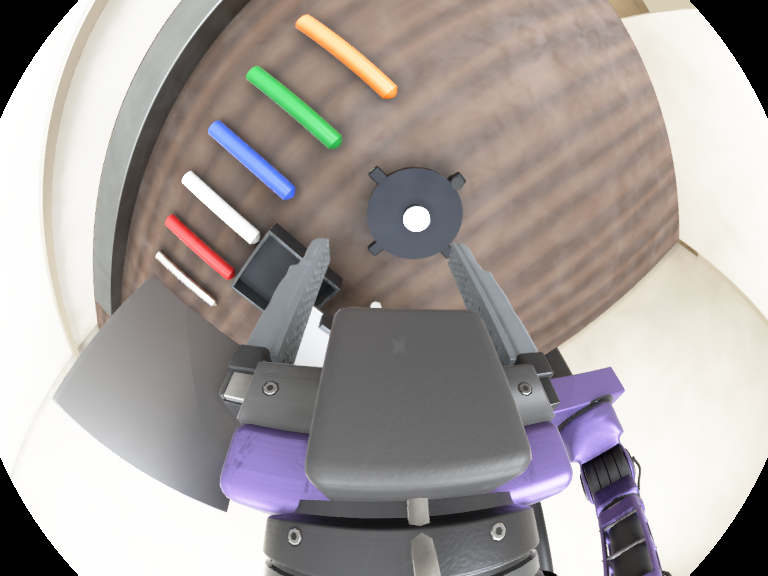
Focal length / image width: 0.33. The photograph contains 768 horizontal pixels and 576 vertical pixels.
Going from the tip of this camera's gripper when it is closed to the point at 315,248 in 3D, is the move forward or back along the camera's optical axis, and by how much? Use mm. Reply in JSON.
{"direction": "back", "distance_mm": 20}

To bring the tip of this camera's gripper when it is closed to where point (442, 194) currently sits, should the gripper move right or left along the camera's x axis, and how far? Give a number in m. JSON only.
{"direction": "right", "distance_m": 0.048}

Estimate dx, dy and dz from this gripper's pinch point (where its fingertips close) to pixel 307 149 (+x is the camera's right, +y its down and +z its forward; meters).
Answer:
(-0.080, -0.113, 0.050)

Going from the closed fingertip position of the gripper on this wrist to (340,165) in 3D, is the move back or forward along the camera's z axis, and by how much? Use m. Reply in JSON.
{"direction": "forward", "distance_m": 0.061}

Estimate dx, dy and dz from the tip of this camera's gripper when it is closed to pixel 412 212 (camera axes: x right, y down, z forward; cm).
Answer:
(2.1, -4.2, 4.8)

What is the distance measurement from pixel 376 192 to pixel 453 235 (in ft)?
0.277

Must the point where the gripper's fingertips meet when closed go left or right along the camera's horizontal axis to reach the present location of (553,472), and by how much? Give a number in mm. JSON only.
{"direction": "right", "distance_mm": 33}

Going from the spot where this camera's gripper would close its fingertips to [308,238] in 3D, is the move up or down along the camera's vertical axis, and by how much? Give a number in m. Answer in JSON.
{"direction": "up", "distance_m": 0.031}

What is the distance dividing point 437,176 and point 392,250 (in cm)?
8.3

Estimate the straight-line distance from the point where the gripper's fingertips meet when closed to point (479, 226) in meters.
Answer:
0.149

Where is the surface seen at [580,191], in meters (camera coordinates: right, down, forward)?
(0.243, -0.119, 0.230)

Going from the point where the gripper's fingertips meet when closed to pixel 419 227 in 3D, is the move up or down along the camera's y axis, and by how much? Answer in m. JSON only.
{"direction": "up", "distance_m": 0.030}

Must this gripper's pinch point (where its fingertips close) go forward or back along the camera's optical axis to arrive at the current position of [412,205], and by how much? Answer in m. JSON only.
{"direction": "forward", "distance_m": 0.049}

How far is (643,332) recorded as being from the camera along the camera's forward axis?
3.411 feet

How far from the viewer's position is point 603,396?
34.4cm

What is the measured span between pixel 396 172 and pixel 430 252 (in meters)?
0.085

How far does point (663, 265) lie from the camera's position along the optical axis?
3.520ft

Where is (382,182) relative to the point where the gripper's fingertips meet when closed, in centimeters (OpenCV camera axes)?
(-0.5, -6.7, 4.0)

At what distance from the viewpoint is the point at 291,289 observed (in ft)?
0.360

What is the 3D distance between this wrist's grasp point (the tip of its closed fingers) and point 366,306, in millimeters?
170
